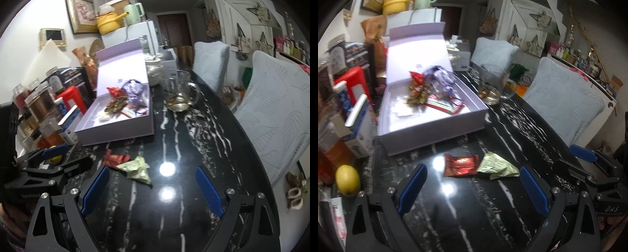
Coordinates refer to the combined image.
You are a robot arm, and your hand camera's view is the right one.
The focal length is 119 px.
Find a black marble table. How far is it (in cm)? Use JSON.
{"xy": [473, 213], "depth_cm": 15.3}
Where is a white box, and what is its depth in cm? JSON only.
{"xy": [434, 136], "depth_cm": 22.3}
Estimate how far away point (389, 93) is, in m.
0.283
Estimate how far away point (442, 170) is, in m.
0.198
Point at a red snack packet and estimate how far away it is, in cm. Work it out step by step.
Pixel: (461, 168)
Edge pixels: (445, 164), (478, 166)
Apparent size = √((478 - 445)² + (166 - 164)²) = 33 px
Actual size ≈ 5.8 cm
Depth = focal length · actual size / apparent size = 119 · 5.8 / 33 = 20.9 cm
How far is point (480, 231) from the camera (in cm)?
13.2
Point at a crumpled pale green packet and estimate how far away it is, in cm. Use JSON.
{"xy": [497, 166], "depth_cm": 19.3}
